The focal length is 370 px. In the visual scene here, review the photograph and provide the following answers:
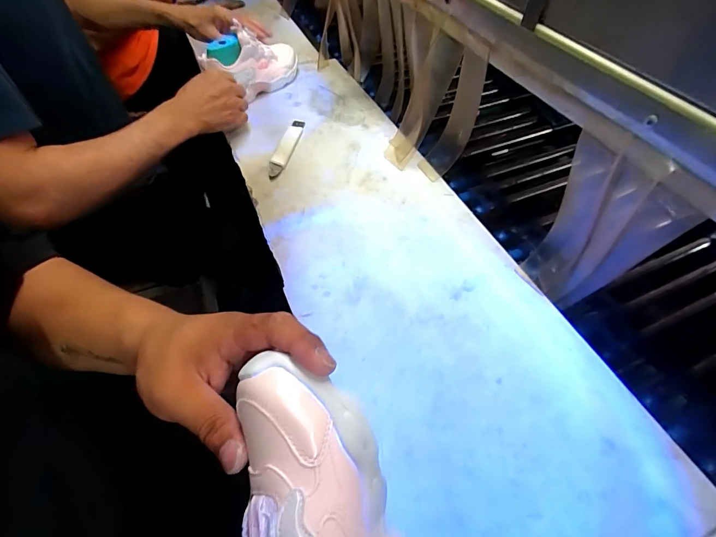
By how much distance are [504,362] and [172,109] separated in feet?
1.857

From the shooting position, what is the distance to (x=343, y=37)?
2.854 feet

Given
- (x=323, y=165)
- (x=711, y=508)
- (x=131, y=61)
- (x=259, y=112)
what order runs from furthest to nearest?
(x=131, y=61) > (x=259, y=112) > (x=323, y=165) > (x=711, y=508)

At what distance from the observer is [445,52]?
0.501 metres

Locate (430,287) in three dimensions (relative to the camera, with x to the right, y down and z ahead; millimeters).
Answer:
(90, 24, 465)

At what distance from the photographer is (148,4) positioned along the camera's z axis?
29.24 inches

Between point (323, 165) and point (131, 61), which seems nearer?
point (323, 165)

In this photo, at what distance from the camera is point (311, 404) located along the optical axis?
19.9 centimetres

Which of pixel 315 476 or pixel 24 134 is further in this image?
pixel 24 134

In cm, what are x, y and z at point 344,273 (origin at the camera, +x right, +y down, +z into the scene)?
(-1.8, 0.6, 49.2)

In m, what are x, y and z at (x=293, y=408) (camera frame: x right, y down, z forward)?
(-0.034, 0.074, 0.195)

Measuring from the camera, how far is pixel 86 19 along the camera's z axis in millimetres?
740

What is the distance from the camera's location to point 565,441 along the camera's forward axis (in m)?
0.354

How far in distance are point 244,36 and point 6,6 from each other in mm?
353

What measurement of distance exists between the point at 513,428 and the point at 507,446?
0.064ft

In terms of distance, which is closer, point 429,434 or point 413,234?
point 429,434

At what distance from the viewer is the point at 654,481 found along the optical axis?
1.116ft

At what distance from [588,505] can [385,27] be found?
762 mm

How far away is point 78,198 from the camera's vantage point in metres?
0.456

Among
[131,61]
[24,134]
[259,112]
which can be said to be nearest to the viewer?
[24,134]

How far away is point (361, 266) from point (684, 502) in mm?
391

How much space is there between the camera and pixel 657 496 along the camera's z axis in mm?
333

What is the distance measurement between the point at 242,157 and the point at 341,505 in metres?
0.582
